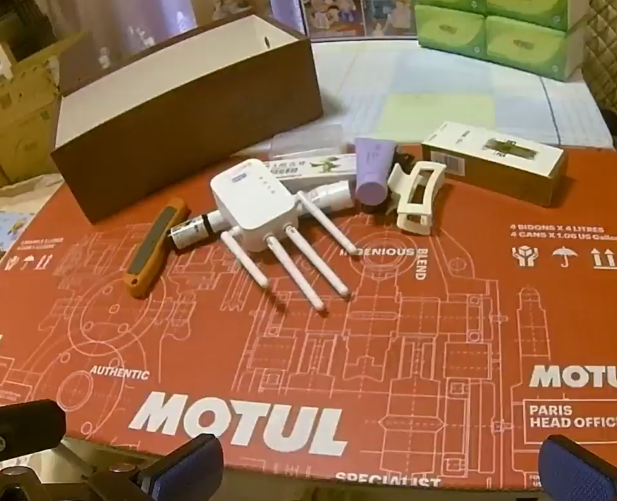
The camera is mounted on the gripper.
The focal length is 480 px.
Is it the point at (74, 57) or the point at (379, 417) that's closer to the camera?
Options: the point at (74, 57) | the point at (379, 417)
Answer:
the point at (379, 417)
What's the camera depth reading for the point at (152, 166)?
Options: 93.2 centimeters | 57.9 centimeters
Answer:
57.9 centimeters
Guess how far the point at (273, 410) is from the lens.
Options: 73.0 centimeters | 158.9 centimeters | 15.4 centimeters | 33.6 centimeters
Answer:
33.6 centimeters
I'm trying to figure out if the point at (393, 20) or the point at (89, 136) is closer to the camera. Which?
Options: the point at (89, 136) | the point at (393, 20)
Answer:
the point at (89, 136)
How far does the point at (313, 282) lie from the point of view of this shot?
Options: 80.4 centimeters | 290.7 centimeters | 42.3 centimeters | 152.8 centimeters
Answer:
42.3 centimeters
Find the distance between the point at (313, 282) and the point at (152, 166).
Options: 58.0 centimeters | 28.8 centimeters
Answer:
28.8 centimeters
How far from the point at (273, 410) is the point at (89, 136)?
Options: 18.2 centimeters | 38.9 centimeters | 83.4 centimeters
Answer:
38.9 centimeters
